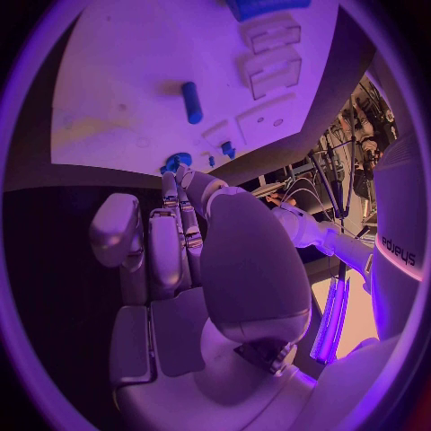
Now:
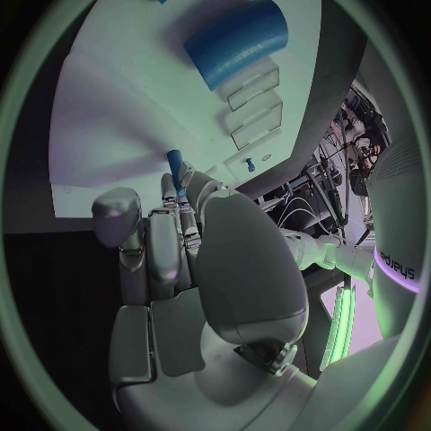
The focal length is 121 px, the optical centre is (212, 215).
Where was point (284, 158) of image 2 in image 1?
[294, 131]
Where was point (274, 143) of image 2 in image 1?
[287, 108]
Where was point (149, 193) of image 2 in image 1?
[154, 140]
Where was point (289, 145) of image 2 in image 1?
[300, 117]
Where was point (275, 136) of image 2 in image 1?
[289, 99]
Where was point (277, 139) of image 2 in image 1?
[290, 104]
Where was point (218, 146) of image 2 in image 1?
[233, 96]
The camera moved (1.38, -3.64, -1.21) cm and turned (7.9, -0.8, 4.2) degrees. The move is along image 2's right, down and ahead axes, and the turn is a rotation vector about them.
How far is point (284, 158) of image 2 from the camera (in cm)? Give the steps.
Match in image 1: (294, 131)
Lens distortion: too large to triangulate
Depth by eye ≈ 29.3 cm
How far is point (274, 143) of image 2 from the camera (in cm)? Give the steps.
Match in image 1: (287, 108)
Lens distortion: too large to triangulate
Depth by eye ≈ 19.8 cm
